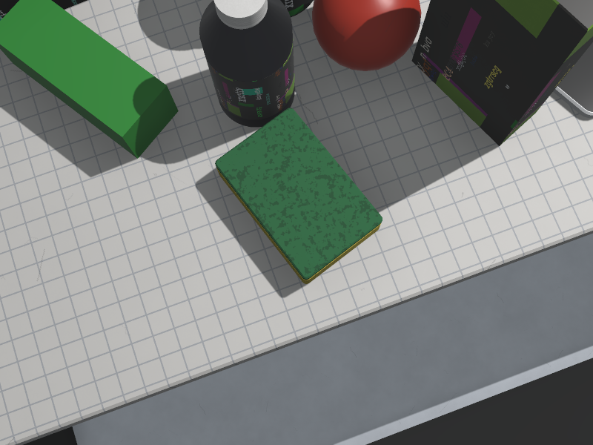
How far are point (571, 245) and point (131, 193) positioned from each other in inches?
44.92

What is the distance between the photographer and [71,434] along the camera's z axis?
4.488 ft

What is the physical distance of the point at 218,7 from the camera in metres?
0.41

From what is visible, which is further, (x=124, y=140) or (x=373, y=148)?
(x=373, y=148)

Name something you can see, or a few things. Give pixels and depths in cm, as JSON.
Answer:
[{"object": "sponge", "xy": [299, 195], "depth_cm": 49.7}]

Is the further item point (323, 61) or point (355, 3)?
point (323, 61)

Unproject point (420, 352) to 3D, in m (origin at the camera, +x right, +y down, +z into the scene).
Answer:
(0.238, 0.249, 1.411)

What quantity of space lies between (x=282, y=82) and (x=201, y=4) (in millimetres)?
124

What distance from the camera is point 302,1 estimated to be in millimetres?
537

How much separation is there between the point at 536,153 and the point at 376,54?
13.8cm

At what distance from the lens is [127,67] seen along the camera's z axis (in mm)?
499

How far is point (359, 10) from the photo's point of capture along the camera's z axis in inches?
18.99

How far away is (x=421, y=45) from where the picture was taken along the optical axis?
516 millimetres

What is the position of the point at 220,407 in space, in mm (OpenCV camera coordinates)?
(-144, 350, 1393)

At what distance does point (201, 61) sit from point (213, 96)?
29 millimetres

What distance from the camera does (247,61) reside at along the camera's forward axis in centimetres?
44.0

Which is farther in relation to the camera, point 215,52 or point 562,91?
point 562,91

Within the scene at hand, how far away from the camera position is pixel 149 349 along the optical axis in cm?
50.1
